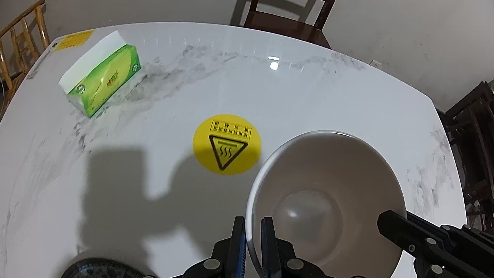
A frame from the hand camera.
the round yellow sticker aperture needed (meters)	0.099
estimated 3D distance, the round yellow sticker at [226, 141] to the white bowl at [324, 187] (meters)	0.172
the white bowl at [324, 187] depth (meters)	0.167
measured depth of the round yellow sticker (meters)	0.296
